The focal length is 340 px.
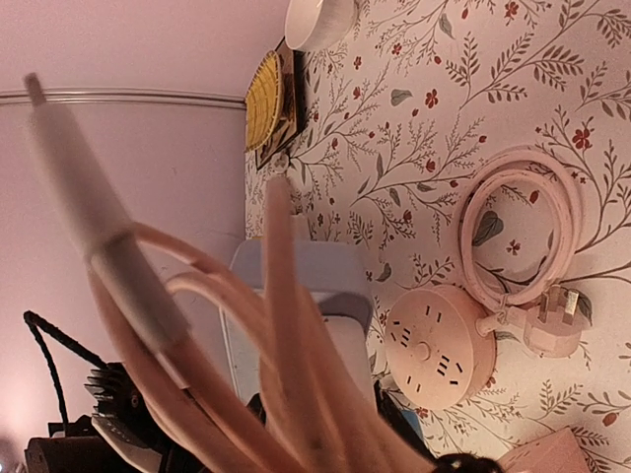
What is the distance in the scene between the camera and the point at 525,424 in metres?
0.18

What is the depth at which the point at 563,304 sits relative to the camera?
157 mm

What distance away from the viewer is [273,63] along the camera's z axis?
0.54 metres

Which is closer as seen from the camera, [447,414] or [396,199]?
[447,414]

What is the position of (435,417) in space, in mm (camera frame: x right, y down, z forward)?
(107, 166, 263)

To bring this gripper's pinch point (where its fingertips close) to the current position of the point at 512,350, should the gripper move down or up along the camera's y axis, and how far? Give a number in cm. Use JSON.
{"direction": "down", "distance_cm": 2.9}

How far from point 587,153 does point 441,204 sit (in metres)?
0.13

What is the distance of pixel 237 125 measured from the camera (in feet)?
2.84

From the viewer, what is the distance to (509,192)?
20.6 centimetres

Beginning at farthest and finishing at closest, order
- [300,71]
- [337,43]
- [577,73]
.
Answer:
[300,71]
[337,43]
[577,73]

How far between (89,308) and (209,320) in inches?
12.13

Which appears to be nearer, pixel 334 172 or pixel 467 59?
pixel 467 59

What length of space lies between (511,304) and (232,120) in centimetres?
84.1

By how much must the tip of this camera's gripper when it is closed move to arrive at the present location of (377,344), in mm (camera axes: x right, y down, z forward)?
(63, 65, 252)

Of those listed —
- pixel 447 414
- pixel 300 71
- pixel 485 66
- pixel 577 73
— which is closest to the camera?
pixel 577 73

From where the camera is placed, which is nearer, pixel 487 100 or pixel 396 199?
pixel 487 100

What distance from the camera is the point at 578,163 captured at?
0.16 metres

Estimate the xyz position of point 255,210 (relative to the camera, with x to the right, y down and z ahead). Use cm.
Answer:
(-13.6, -5.4, 73.4)

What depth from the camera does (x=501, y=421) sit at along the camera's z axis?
0.20 metres

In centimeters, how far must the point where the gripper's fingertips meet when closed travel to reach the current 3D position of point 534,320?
13.7

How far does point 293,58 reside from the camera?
0.50 m

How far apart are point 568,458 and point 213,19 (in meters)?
0.72

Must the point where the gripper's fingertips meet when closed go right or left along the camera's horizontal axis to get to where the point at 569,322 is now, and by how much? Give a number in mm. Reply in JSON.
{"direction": "right", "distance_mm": 138}

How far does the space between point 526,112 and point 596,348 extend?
159 mm

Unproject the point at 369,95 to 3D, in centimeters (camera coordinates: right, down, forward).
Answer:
(5.8, -15.6, 35.1)

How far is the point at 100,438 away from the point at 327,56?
0.51 metres

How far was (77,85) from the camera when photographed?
0.63 m
